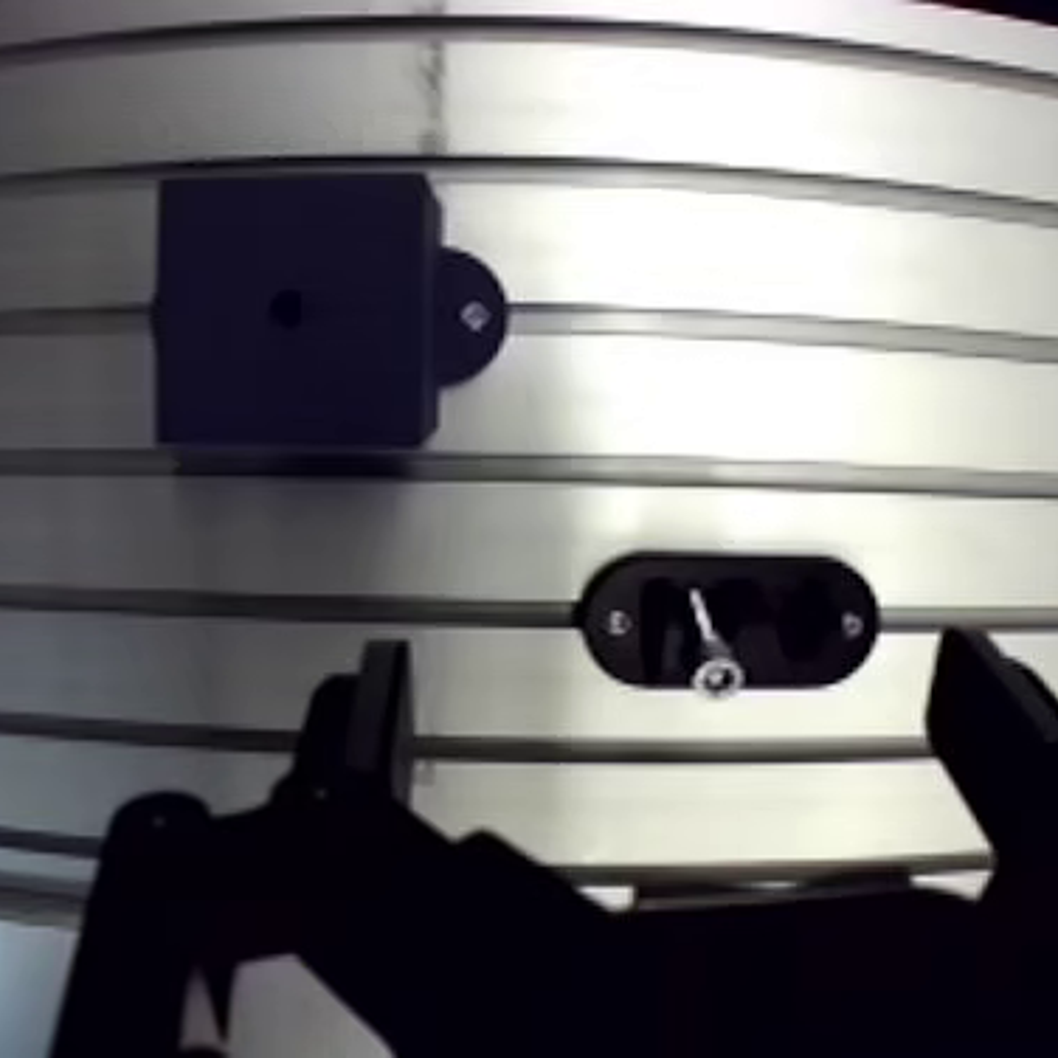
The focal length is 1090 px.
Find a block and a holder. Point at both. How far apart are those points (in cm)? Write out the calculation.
Block: pixel (291, 308), depth ≈ 28.5 cm
Holder: pixel (811, 620), depth ≈ 34.3 cm
Difference in the image plane ≈ 18.3 cm
Depth difference = 34.3 - 28.5 = 5.8 cm
Total distance = sqrt(difference in the image plane^2 + depth difference^2) = sqrt(18.3^2 + 5.8^2) = 19.2 cm
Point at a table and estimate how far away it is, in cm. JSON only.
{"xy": [851, 201], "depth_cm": 34.4}
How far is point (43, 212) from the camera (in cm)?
34.5
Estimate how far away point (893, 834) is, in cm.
38.2
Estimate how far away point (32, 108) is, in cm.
33.8
